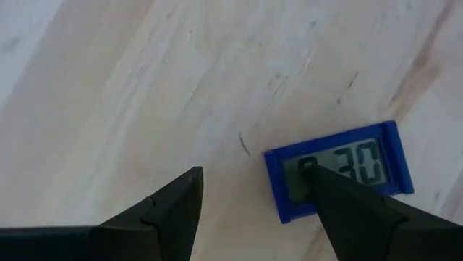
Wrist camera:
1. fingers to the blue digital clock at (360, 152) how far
5.1 cm.
